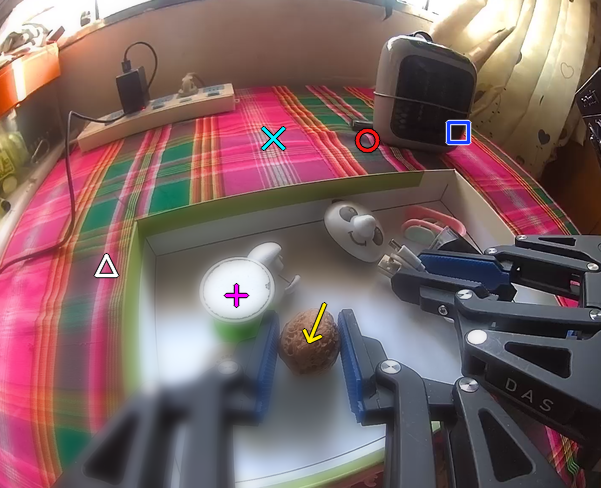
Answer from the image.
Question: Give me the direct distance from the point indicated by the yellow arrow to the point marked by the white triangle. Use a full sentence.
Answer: Measured in 3D, the distance from the point indicated by the yellow arrow to the point marked by the white triangle is 158 millimetres.

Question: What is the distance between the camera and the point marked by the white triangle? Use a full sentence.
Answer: Relative to the camera, the point marked by the white triangle sits at a depth of 153 millimetres.

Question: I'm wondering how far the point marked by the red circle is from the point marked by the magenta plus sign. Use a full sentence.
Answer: Between the point marked by the magenta plus sign and the point marked by the red circle, the distance is 243 millimetres.

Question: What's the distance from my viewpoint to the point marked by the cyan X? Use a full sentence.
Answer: The picture puts the point marked by the cyan X at a depth of 269 millimetres.

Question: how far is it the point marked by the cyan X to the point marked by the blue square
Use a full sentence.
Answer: The point marked by the cyan X and the point marked by the blue square are 213 millimetres apart.

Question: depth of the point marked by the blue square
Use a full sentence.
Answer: The point marked by the blue square lies at roughly 243 millimetres from the camera.

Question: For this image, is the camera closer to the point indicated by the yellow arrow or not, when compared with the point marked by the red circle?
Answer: Yes

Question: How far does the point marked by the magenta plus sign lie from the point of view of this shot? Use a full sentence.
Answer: Looking through the camera, the point marked by the magenta plus sign is about 109 millimetres away.

